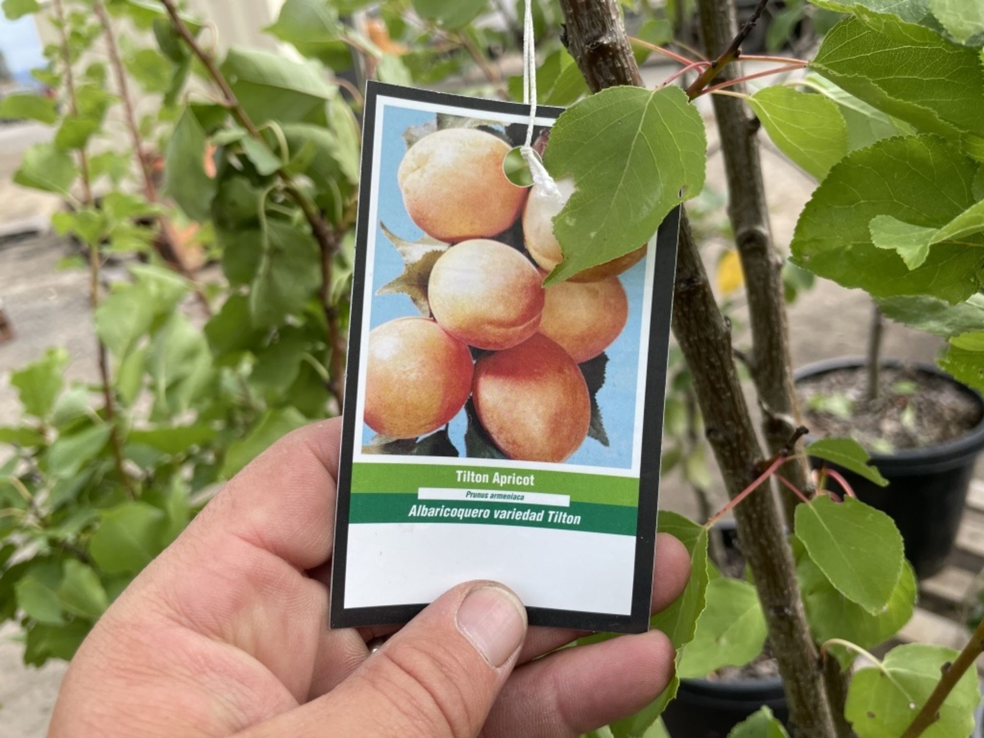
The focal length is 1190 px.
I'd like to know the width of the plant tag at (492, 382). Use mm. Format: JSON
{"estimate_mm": 75}

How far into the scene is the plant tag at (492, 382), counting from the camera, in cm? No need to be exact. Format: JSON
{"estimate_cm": 28}

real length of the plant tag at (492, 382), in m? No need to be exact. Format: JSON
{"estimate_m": 0.12}

